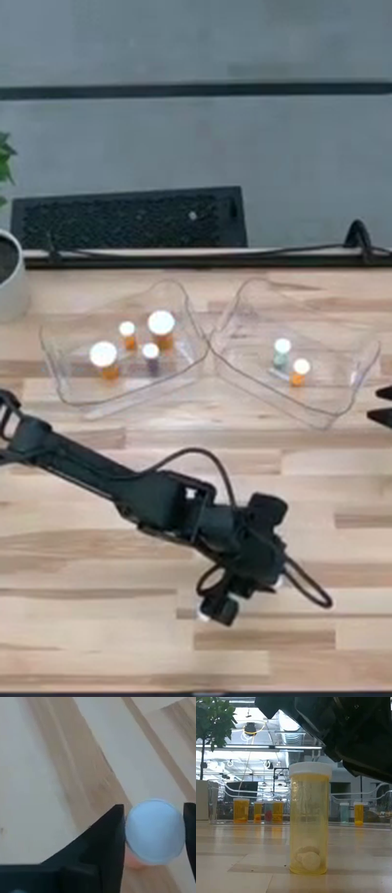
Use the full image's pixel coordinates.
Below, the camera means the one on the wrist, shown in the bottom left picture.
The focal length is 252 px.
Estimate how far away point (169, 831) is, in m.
0.103
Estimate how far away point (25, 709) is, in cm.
21.0
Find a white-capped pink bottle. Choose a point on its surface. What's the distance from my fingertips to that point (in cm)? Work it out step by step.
Where the fingertips would meet: at (153, 815), depth ≈ 11.0 cm
White-capped pink bottle: at (152, 832), depth ≈ 10.2 cm
Ahead = object depth - fingertip depth = 10.2 - 11.0 = -0.8 cm
Right of the fingertips ≈ -0.1 cm
Down from the fingertips ≈ 0.6 cm
Distance = sqrt(ahead^2 + right^2 + down^2) = sqrt((-0.8)^2 + (-0.1)^2 + 0.6^2) = 1.0 cm
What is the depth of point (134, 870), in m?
0.154
